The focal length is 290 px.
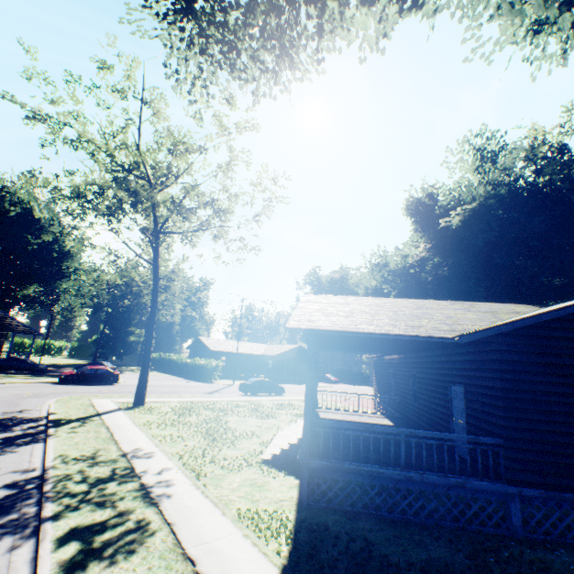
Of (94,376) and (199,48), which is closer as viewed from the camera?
(199,48)

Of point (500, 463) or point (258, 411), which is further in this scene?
point (258, 411)

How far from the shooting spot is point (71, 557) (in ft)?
16.0

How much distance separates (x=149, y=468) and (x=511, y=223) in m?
25.2

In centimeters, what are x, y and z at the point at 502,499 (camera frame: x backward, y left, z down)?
(-712, -520, 512)

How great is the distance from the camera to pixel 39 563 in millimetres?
4677

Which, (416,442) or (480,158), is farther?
(480,158)

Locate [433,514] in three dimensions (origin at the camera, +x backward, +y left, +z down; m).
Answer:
(-7.63, -3.79, 5.91)

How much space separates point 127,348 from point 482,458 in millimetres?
67570

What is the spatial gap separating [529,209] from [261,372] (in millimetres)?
46138

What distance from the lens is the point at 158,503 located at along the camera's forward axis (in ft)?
22.4

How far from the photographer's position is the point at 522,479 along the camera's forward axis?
710 cm

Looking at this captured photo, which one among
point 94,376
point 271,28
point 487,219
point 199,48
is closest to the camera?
point 199,48

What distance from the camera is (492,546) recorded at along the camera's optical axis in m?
6.34

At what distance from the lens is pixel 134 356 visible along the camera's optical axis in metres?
76.0

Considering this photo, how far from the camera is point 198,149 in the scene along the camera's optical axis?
17269mm

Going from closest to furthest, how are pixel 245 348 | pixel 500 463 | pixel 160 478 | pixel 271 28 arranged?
pixel 500 463, pixel 160 478, pixel 271 28, pixel 245 348

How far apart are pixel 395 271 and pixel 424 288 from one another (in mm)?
2670

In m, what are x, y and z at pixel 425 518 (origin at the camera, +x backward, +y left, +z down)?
(-7.20, -3.39, 5.66)

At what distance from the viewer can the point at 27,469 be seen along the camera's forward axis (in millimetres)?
8300

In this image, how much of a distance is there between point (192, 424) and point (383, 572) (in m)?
11.8

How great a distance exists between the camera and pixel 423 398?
13322 mm

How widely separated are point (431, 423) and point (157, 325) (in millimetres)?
76627
